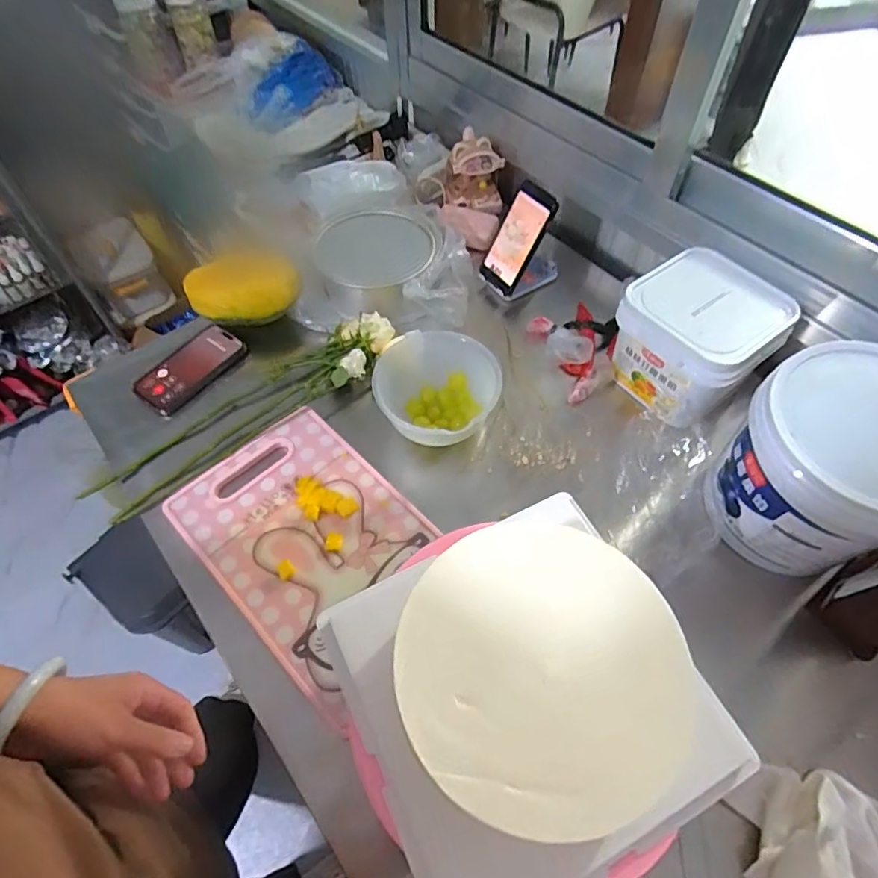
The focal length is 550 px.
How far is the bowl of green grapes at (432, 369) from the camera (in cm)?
72.2
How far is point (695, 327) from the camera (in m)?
0.679
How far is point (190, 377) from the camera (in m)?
0.806
